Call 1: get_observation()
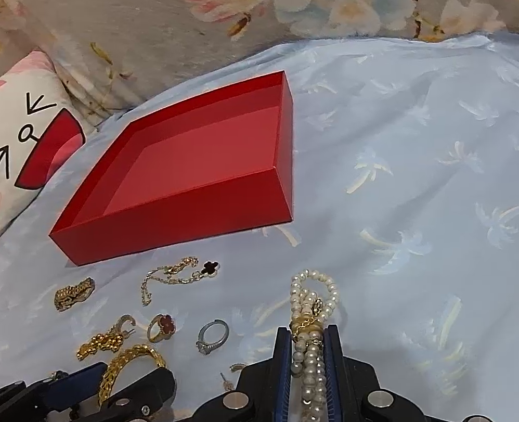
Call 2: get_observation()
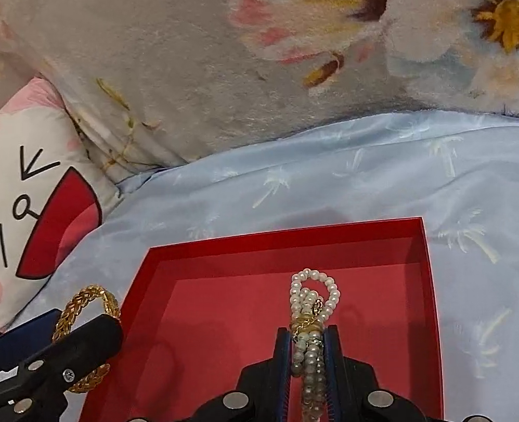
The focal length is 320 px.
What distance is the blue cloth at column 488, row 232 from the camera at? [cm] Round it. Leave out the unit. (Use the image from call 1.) 18
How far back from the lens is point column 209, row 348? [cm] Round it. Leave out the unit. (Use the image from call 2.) 24
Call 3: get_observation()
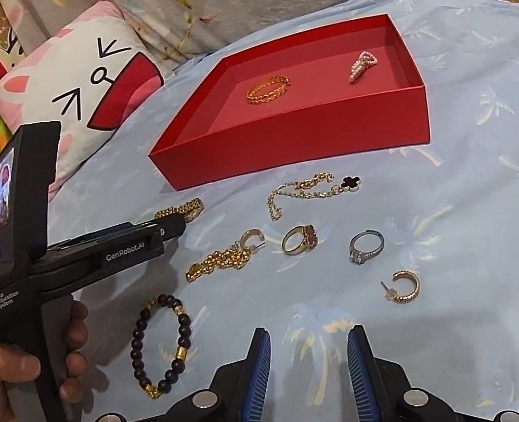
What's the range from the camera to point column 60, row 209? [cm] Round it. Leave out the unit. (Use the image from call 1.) 45
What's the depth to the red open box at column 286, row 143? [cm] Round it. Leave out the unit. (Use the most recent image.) 25
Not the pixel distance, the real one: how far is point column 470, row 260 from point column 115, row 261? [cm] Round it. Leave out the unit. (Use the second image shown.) 40
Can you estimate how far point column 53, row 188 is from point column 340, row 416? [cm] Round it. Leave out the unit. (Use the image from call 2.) 52
